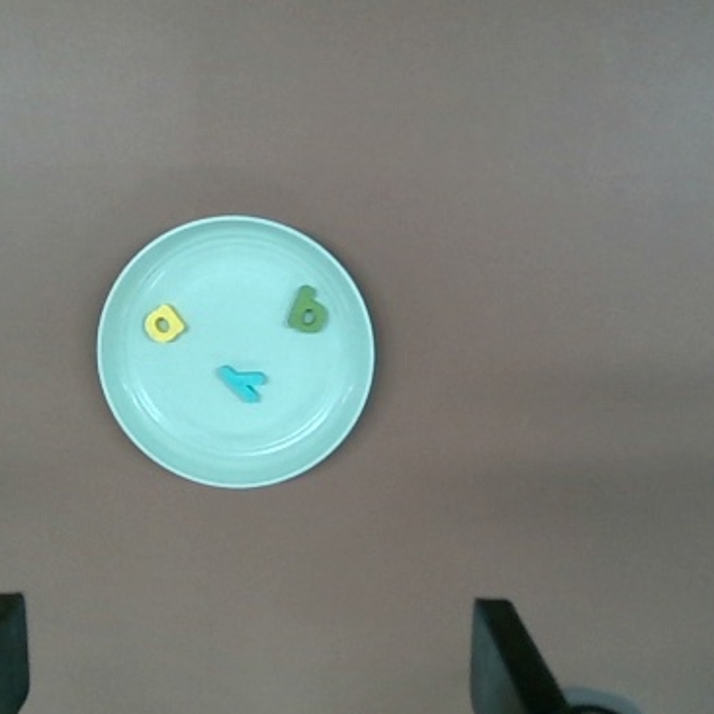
sideways offset of the pale green plate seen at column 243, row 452 from fingertips ... Left: 3.3 cm.
forward gap from the fingertips along the gripper's axis to the pale green plate ... 40.2 cm.
